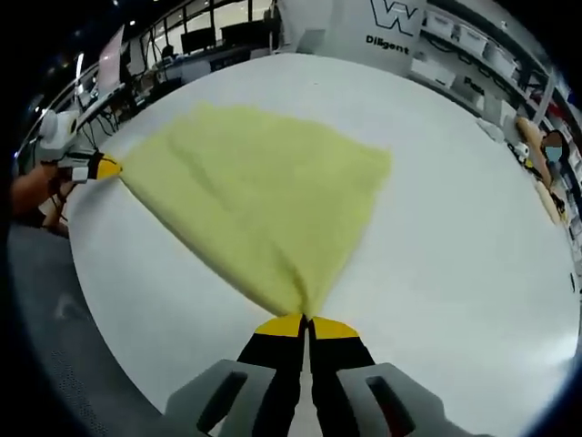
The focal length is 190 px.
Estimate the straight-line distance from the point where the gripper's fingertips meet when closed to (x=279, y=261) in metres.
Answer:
0.042

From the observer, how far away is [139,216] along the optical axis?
162 millimetres

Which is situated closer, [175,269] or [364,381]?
[364,381]

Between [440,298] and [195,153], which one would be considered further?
[195,153]

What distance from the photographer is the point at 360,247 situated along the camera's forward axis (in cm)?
15.3

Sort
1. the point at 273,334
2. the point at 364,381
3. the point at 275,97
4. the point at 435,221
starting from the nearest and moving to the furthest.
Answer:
the point at 364,381, the point at 273,334, the point at 435,221, the point at 275,97

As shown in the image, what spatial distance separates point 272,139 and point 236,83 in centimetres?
35.0

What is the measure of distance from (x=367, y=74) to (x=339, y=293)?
2.424 feet

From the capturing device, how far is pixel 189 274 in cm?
13.5

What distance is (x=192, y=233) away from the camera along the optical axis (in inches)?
5.95

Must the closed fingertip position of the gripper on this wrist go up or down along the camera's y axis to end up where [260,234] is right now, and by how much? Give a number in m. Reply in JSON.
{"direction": "up", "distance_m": 0.051}

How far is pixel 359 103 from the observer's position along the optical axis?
31.3cm

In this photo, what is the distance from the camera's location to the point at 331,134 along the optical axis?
0.224 m

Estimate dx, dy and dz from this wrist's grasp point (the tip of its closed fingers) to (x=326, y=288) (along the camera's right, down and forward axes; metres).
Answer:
(0.006, -0.013, 0.004)

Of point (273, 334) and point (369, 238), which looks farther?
point (369, 238)

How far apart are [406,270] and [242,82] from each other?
1.776 feet

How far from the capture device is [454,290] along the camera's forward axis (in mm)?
131

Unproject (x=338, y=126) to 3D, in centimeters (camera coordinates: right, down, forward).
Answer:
(5.5, -15.0, 25.1)

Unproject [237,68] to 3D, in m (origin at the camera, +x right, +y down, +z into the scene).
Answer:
(-0.235, -0.591, 0.500)

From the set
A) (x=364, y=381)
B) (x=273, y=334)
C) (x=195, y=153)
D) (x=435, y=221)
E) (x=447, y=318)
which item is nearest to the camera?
(x=364, y=381)

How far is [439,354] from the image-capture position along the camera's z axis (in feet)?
0.337

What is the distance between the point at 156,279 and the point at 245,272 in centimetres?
8.6

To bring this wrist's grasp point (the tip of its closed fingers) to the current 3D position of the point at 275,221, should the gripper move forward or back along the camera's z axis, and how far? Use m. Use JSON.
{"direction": "forward", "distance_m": 0.022}

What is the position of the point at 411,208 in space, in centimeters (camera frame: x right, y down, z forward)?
(11.6, -2.1, 17.8)

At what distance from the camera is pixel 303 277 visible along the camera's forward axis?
129 millimetres

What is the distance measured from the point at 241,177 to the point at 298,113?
172mm

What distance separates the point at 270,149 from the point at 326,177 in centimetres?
7.3
